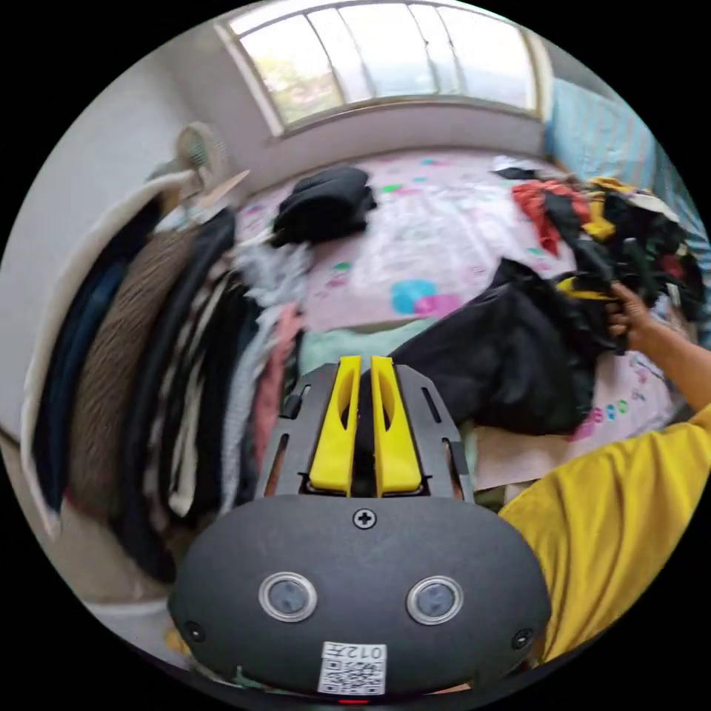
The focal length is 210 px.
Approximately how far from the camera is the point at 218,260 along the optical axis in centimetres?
23.2

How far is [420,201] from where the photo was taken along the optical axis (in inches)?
30.32

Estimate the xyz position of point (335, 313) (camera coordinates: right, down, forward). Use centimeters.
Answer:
(-6.9, -14.4, 62.0)

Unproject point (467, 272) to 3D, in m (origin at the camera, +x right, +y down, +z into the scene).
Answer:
(0.342, -0.277, 0.563)

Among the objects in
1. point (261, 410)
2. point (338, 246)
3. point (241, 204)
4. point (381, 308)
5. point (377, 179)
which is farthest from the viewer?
point (241, 204)

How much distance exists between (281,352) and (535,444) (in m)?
0.598

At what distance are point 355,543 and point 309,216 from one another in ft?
3.064

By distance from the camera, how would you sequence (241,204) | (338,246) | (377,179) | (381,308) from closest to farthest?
(381,308) → (338,246) → (377,179) → (241,204)

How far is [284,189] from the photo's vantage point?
1.349m

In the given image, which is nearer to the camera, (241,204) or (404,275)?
(404,275)

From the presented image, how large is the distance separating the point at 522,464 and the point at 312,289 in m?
0.784

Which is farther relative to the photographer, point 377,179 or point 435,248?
point 377,179

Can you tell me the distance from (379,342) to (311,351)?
16.5 centimetres

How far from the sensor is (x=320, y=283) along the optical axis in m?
0.692

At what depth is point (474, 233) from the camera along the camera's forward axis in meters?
0.621

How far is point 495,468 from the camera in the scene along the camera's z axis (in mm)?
357

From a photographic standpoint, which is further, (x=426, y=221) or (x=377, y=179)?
(x=377, y=179)

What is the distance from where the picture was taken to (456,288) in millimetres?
550

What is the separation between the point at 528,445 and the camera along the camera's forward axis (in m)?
0.350

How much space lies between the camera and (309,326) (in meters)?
0.624

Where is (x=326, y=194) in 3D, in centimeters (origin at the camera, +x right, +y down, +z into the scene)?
(-11.9, -62.3, 62.8)

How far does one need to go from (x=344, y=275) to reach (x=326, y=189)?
38.1 centimetres

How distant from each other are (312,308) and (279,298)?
127 mm
